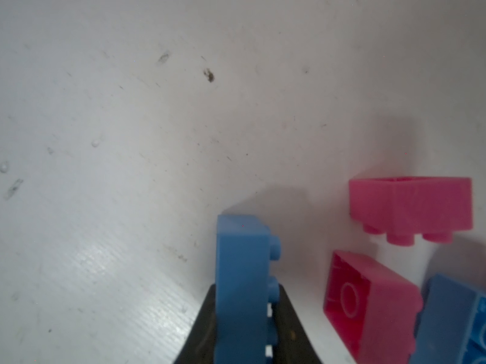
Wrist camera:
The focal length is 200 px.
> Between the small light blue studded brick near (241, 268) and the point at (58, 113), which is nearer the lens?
the small light blue studded brick near (241, 268)
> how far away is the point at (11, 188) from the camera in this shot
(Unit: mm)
101 mm
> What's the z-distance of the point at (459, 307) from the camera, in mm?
91 mm
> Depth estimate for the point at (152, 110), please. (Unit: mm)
102 mm
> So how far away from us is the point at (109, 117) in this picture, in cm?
10.1 cm
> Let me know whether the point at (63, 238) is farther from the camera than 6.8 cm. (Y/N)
Y
